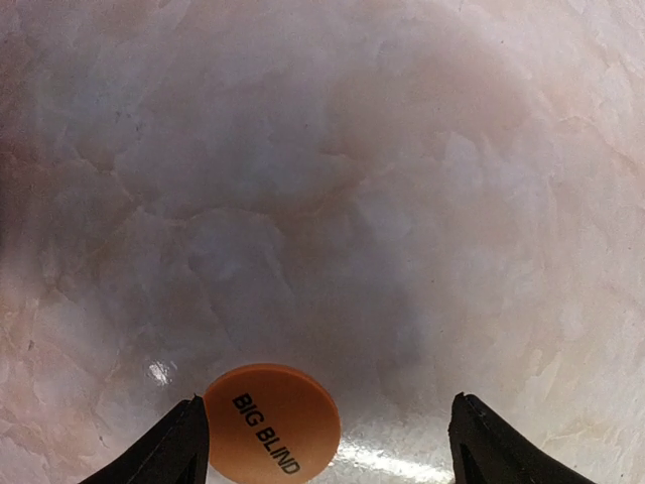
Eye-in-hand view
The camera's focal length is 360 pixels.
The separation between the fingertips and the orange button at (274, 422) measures 0.8 inches.
